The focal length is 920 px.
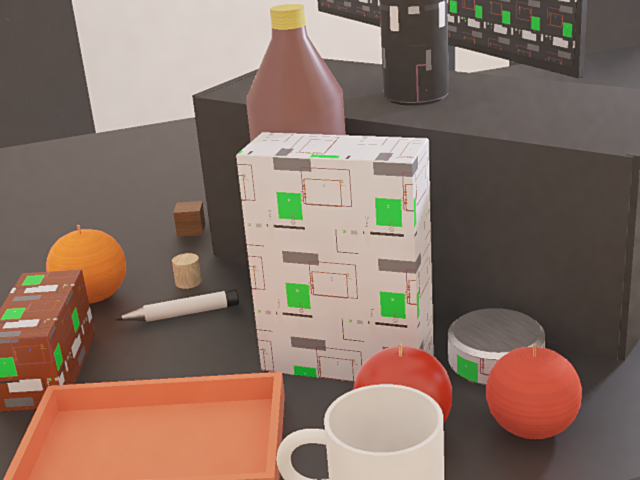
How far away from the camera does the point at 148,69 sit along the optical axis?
3.247m

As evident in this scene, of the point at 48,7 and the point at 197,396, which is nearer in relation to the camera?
the point at 197,396

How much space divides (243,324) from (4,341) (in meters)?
0.239

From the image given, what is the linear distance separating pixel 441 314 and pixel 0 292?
0.495m

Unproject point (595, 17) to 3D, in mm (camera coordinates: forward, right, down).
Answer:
(2061, 614, -496)

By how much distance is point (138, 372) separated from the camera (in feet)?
2.842

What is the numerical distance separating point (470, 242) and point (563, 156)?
13.1 centimetres

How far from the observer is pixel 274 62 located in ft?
2.642

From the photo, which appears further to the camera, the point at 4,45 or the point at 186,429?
the point at 4,45

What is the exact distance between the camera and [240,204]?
1.025 metres

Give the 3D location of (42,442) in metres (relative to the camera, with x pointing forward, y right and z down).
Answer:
(0.767, -0.230, 0.168)

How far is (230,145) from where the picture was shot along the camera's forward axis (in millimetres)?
998

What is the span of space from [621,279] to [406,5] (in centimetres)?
32.0

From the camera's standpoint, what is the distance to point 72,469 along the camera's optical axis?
2.418 feet

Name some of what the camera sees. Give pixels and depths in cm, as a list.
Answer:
- cylinder (186, 270): 100.6 cm
- box (42, 336): 79.1 cm

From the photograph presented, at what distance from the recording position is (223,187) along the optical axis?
3.378 ft

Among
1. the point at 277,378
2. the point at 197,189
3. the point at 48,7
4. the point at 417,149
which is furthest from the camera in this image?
the point at 48,7

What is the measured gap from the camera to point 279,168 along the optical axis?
756mm
